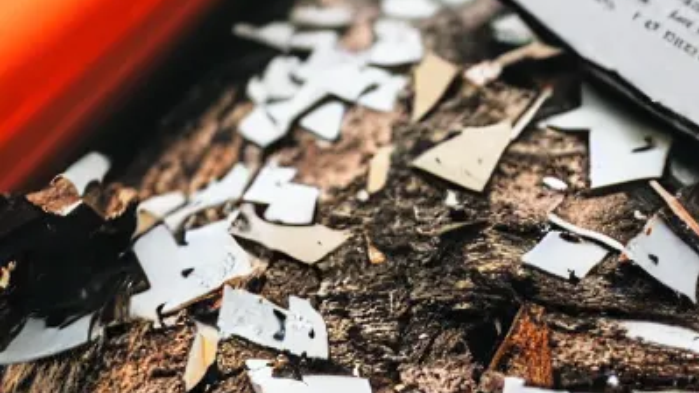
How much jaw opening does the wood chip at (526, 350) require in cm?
1.1 cm
